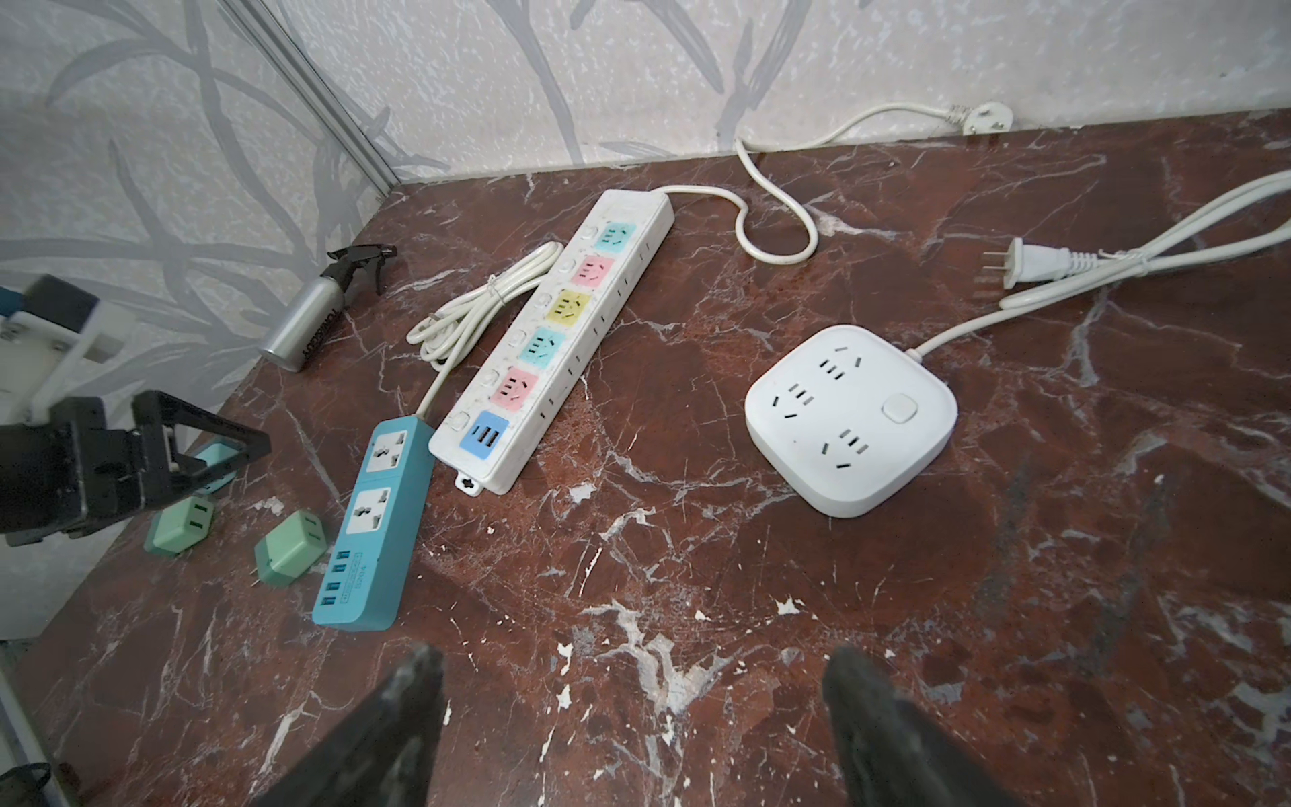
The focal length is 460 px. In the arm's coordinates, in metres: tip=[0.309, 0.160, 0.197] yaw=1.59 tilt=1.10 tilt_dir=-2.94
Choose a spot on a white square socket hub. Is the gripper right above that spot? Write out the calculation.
White square socket hub: pixel (848, 426)
Going straight down, the gripper lands at: (745, 711)
Offset right in the picture: about 0.085 m
Offset up in the picture: about 0.129 m
Picture right, in the arm's axes = (cos(yaw), sin(yaw)) = (cos(1.59), sin(1.59)) = (-0.019, 1.000)
Picture up, in the arm's axes = (-sin(yaw), cos(yaw)) = (-1.000, -0.019)
Move = offset right * picture right + offset up * picture up = 0.085 * (-0.019, 1.000) + 0.129 * (-1.000, -0.019) = (-0.131, 0.083) m
New position = tip + move = (0.309, 0.160) + (-0.131, 0.083) = (0.178, 0.243) m
Distance to move = sqrt((-0.131)^2 + 0.083^2) = 0.155 m
Lined up (within 0.02 m)? 0.155 >= 0.02, so no
